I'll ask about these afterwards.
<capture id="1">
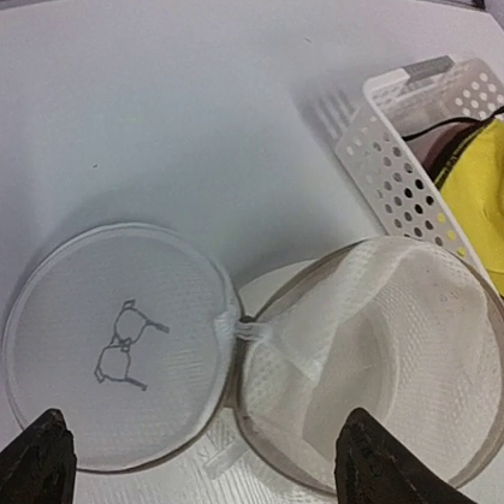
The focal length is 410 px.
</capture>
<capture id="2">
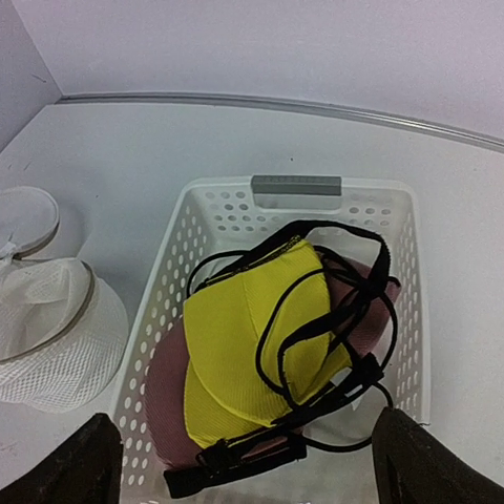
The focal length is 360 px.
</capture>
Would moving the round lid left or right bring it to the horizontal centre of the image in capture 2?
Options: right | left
right
